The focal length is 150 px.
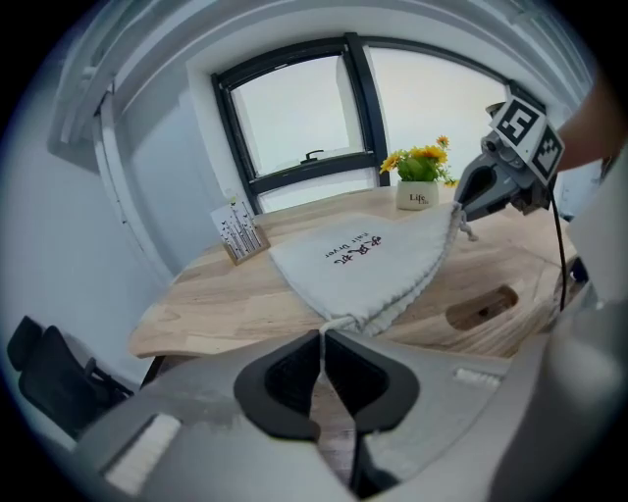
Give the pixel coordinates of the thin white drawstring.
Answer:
(325,324)

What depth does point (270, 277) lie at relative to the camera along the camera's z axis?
252 mm

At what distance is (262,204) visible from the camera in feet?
3.418

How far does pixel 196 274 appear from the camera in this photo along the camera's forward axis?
1.126 feet

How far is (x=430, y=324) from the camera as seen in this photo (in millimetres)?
119

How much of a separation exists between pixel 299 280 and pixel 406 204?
1.163 feet

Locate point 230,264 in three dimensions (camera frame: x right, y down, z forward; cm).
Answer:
(-22.3, 2.4, 34.1)

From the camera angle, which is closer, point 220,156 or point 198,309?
point 198,309

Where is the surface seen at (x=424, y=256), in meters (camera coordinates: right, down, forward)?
(0.152, 0.003, 0.186)

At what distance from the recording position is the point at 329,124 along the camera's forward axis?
2.515 ft

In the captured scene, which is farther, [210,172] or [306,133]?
[306,133]

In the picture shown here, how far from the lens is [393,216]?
35.2 cm

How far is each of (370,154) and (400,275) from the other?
0.949 metres

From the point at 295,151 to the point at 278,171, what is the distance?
0.181 m

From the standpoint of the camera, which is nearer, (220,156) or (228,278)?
(228,278)

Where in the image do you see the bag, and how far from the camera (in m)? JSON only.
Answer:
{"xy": [363, 256], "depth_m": 0.222}

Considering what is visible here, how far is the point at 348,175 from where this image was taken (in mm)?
929

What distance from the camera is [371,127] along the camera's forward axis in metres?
0.699

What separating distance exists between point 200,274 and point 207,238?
0.671 metres
